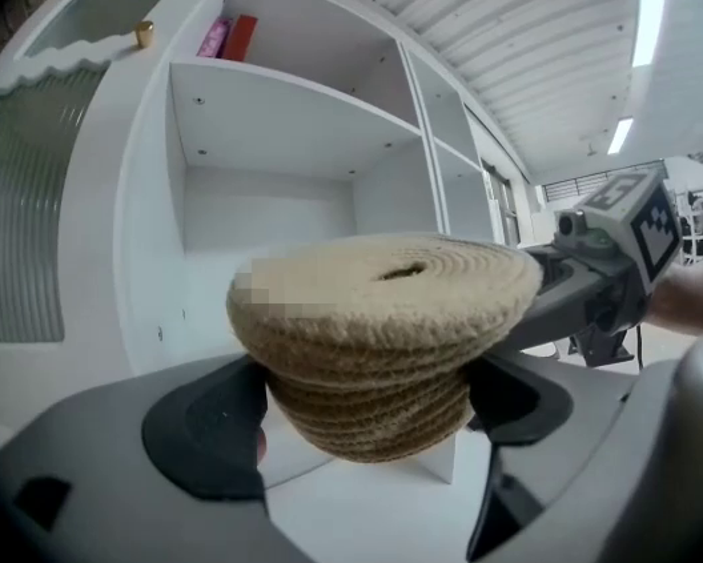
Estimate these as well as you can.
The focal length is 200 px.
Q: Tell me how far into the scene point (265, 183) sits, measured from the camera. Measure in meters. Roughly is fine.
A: 0.39 meters
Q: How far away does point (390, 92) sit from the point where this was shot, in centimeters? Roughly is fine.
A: 33 centimeters
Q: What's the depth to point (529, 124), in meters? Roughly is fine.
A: 1.57 meters
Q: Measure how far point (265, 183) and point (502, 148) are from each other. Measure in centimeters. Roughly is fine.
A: 321 centimeters
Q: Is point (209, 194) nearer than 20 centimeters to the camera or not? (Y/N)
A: N
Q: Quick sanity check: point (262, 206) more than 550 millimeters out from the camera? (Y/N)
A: N
